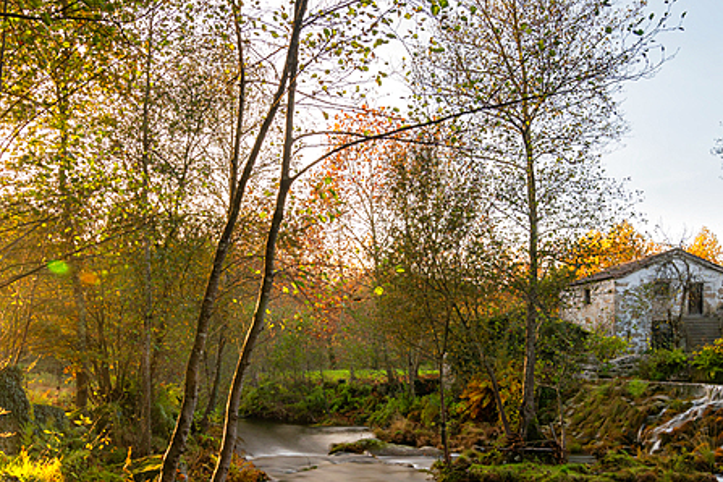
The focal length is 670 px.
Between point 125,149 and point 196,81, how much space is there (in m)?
2.05

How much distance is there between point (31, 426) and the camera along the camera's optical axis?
984cm

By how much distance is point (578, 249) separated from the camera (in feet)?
70.6

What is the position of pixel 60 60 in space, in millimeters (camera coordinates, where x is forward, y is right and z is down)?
(7418, -3233, -1881)

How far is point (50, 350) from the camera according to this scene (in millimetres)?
18002

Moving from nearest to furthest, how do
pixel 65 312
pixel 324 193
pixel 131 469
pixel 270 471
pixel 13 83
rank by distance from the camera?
pixel 324 193 → pixel 13 83 → pixel 131 469 → pixel 65 312 → pixel 270 471

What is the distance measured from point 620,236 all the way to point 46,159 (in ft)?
70.7

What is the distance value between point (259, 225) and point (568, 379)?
1635cm

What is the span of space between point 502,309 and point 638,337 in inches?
781

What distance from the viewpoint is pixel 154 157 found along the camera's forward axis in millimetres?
12929

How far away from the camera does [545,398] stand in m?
27.7

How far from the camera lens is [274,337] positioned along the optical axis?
33.8m

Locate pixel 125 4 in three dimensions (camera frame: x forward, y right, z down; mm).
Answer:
(5387, -1824, -1783)

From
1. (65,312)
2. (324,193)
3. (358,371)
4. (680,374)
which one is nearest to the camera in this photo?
(324,193)

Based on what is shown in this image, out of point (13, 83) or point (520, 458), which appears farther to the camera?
point (520, 458)

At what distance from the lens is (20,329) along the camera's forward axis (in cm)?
1783

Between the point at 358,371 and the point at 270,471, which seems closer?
the point at 270,471

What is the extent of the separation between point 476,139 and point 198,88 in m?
7.42

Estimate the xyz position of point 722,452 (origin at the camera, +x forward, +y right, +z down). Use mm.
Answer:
(20674, 11430, 6772)

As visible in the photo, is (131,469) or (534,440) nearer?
(131,469)

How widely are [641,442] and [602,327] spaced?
19.2 meters

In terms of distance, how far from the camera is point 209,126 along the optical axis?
46.9ft

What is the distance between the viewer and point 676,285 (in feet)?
135
